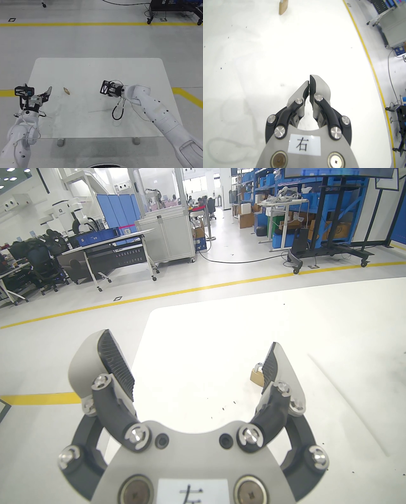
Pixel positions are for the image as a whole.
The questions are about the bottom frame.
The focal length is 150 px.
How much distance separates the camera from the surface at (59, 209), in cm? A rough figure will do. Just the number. 295
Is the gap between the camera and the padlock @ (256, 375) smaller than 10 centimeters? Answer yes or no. No
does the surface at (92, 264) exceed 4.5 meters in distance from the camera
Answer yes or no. No
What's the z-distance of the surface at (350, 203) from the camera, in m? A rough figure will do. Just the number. 2.00
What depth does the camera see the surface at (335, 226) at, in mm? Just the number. 1871
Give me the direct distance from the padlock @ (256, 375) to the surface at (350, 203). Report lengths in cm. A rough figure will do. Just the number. 355
